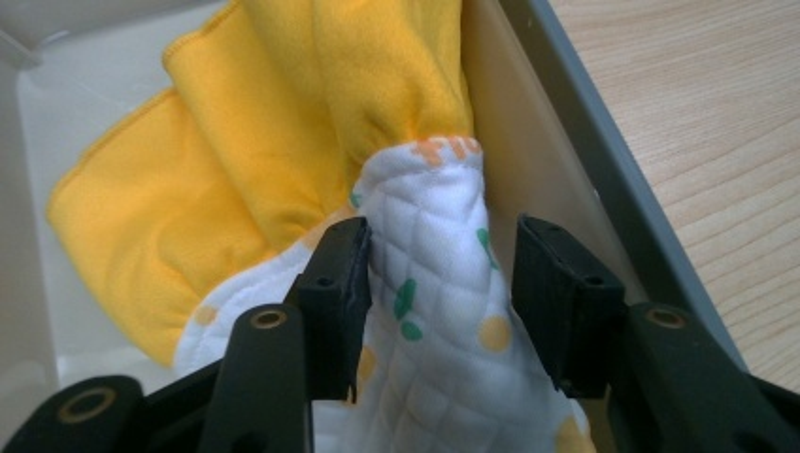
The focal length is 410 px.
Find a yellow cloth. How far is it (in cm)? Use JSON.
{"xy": [317, 82], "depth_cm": 9.7}
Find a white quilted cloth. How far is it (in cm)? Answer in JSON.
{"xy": [457, 393], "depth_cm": 8.3}
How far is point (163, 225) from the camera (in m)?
0.134
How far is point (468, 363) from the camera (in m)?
0.081
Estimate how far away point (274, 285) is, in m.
0.126
